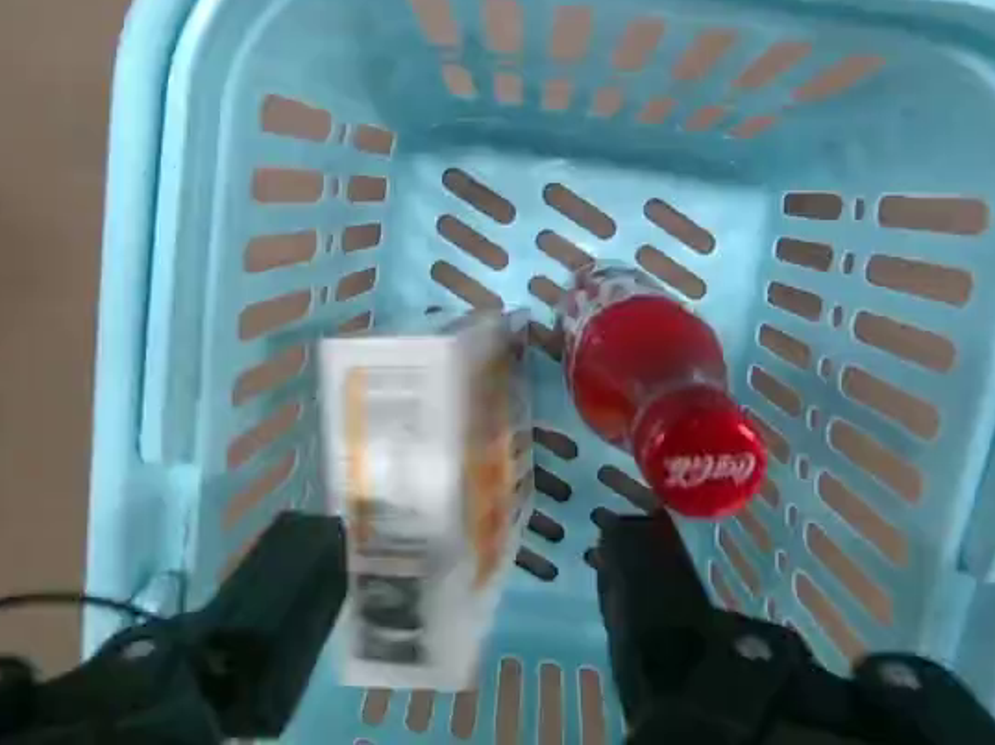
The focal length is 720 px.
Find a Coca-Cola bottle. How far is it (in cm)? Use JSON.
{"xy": [646, 365], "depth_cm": 19.4}
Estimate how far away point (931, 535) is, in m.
0.189
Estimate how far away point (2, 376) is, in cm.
35.0
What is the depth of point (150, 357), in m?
0.164
